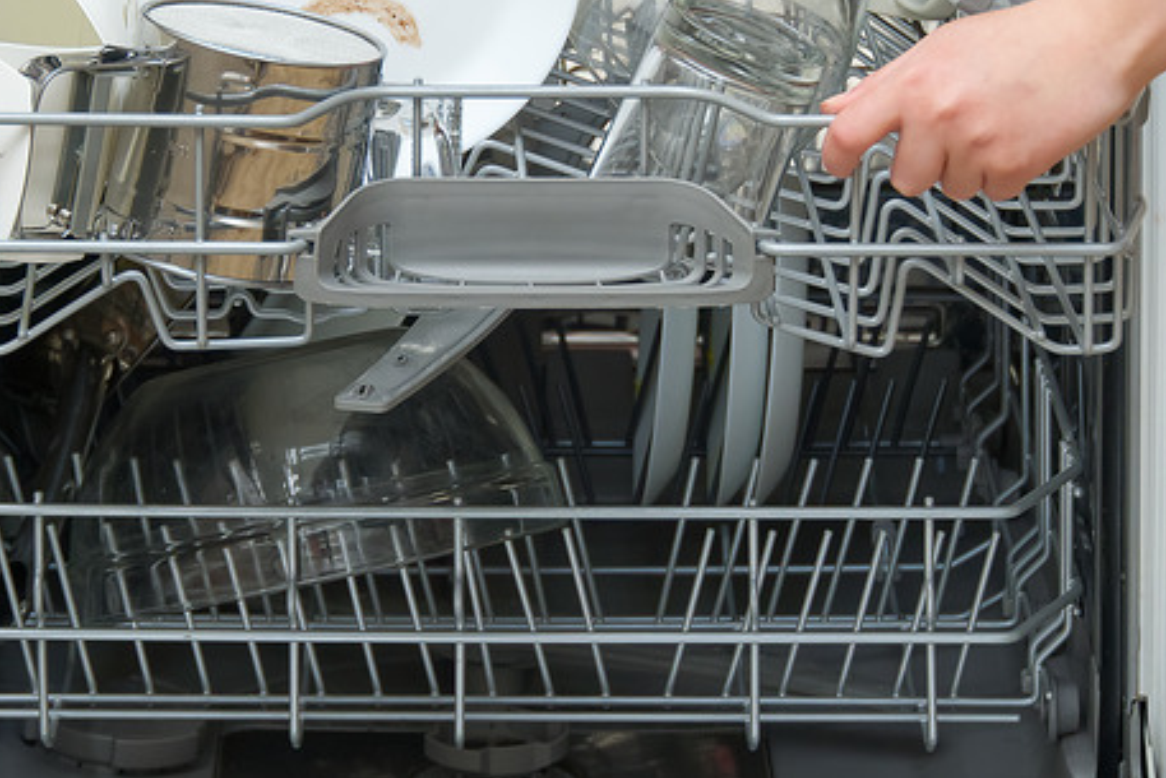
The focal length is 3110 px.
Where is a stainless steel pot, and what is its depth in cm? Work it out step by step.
Position in the image: (271, 131)
Endpoints: (233, 279), (281, 8)
Size in the image = √((281 - 233)² + (279 - 8)²) = 275 px
Real size ≈ 10.8 cm
Distance = focal length · real size / size in the image = 3110 · 10.8 / 275 = 122.1 cm
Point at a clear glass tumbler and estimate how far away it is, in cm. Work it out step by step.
Position in the image: (730, 75)
Endpoints: (649, 174), (804, 11)
Size in the image = √((804 - 649)² + (174 - 11)²) = 225 px
Real size ≈ 9.3 cm
Distance = focal length · real size / size in the image = 3110 · 9.3 / 225 = 128.5 cm
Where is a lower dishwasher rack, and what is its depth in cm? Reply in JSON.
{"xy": [570, 600], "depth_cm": 152.9}
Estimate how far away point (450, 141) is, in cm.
128.4
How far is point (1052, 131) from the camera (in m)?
1.155
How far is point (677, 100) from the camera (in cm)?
128.5
